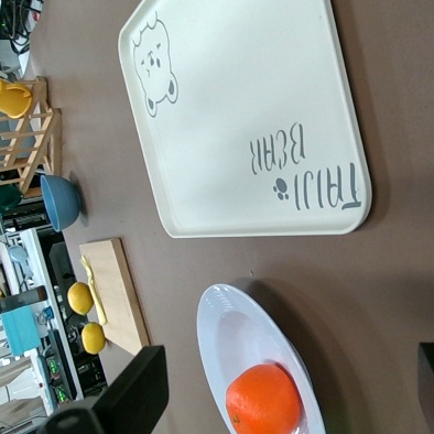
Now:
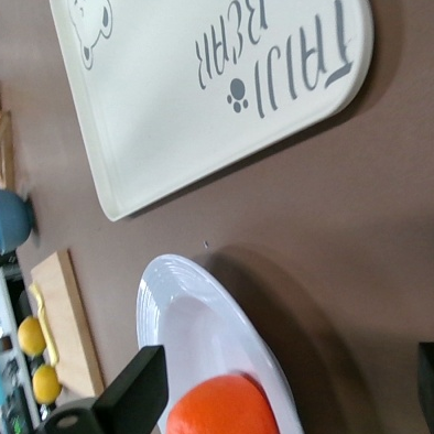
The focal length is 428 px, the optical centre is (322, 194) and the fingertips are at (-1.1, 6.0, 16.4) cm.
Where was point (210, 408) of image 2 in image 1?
[256, 387]
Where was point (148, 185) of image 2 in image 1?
[205, 221]
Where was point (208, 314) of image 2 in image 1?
[251, 323]
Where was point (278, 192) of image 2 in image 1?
[307, 256]
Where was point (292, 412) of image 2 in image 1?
[310, 390]
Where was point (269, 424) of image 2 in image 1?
[295, 398]
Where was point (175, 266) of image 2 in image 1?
[233, 293]
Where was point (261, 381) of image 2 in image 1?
[289, 369]
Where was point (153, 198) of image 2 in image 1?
[210, 234]
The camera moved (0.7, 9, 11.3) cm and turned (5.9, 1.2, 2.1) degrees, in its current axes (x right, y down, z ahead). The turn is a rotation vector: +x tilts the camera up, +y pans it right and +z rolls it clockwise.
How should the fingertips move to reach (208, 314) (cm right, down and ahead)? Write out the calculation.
Match in image 1: (251, 323)
Lens distortion: small
Without the rotation = (251, 323) rotated by (-5.9, -1.2, -2.1) degrees = (245, 376)
Parallax in y = 376 - 314 = 62 px
Pixels from centre = 376 - 194 = 182 px
Depth = (focal length * move down - pixels from centre * move ahead) / parallax = (428 * 9 - 182 * 11.3) / 62 = (3852 - 2056.6) / 62 = 1795.4 / 62 = 29.0 cm
Right of the camera = (x - centre x) * depth / focal length = (208 - 322) * 29.0 / 428 = -7.7 cm
Down from the camera = (y - centre y) * depth / focal length = (314 - 194) * 29.0 / 428 = 8.1 cm
Offset = (right, down, depth) - fingertips = (-7.7, 8.1, 29.0) - (-1.1, 6.0, 16.4) = (-6.6, 2.1, 12.6) cm
Between the fingers? no
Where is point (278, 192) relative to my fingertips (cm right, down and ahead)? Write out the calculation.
Match in image 1: (307, 256)
Lens distortion: small
Without the rotation = (307, 256) rotated by (-5.9, -1.2, -2.1) degrees = (301, 303)
Parallax in y = 303 - 192 = 111 px
Pixels from centre = 303 - 194 = 109 px
Depth = (focal length * move down - pixels from centre * move ahead) / parallax = (428 * 9 - 109 * 11.3) / 111 = (3852 - 1231.7) / 111 = 2620.3 / 111 = 23.6 cm
Right of the camera = (x - centre x) * depth / focal length = (278 - 322) * 23.6 / 428 = -2.4 cm
Down from the camera = (y - centre y) * depth / focal length = (192 - 194) * 23.6 / 428 = -0.1 cm
Offset = (right, down, depth) - fingertips = (-2.4, -0.1, 23.6) - (-1.1, 6.0, 16.4) = (-1.3, -6.1, 7.2) cm
Between the fingers? no
